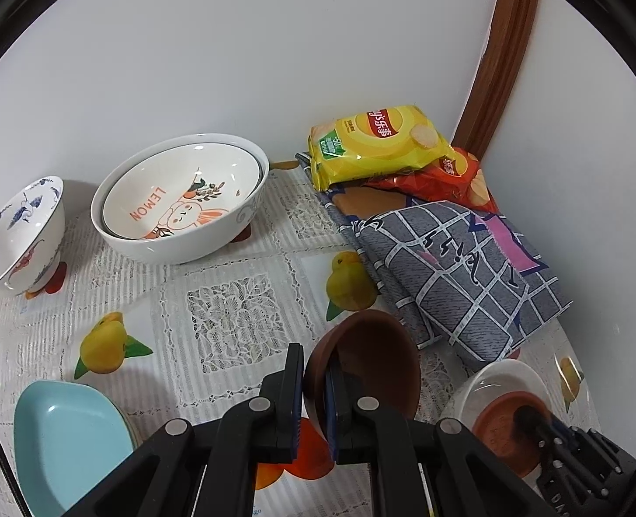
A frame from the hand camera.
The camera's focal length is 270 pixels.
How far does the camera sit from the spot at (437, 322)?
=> 20.0 centimetres
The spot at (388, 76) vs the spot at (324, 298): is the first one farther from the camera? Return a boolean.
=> true
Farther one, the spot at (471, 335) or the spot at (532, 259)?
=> the spot at (532, 259)
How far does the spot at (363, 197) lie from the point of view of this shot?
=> 34.1 centimetres
